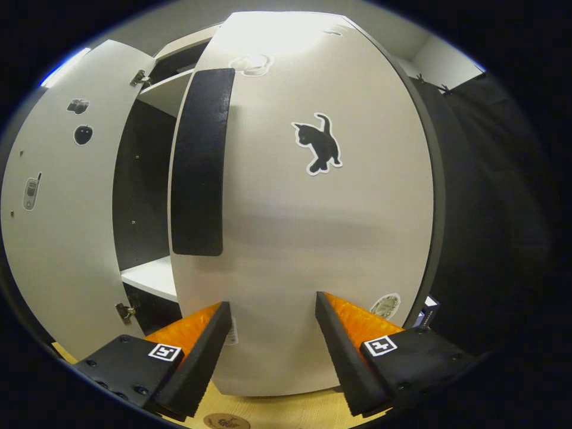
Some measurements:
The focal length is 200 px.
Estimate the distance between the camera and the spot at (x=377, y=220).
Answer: 17.4 centimetres
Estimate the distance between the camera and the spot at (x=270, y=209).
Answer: 16.1 centimetres
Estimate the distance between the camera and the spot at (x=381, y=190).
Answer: 17.3 centimetres
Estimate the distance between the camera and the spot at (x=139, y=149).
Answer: 32.5 centimetres
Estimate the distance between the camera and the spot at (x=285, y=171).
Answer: 16.2 centimetres
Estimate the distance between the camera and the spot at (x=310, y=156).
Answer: 16.4 centimetres
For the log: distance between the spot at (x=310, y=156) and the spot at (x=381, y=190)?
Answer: 8.0 centimetres
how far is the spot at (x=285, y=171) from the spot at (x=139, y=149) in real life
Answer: 40.2 centimetres
